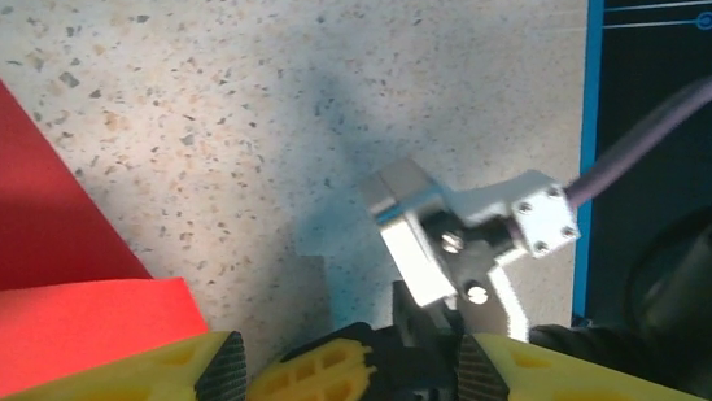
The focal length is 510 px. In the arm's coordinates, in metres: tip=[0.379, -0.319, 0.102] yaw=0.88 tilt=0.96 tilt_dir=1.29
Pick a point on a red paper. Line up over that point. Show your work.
Red paper: at (14, 223)
Going straight down, the gripper lands at: (111, 262)
Offset right in the image ~ -0.024 m
Offset up in the image ~ 0.016 m
Image right, in the arm's axes = (cos(yaw), sin(yaw)) = (cos(0.88), sin(0.88)) = (0.637, 0.771)
Image up, in the arm's axes = (-sin(yaw), cos(yaw)) = (-0.771, 0.637)
Move = offset right * image right + offset up * image up = -0.024 * (0.637, 0.771) + 0.016 * (-0.771, 0.637) = (-0.028, -0.008) m
New position = tip + move = (0.379, -0.319) + (-0.028, -0.008) = (0.351, -0.327) m
Distance to move = sqrt((-0.028)**2 + (-0.008)**2) = 0.029 m
Lined up before moving (within 0.02 m)? 0.029 >= 0.02, so no
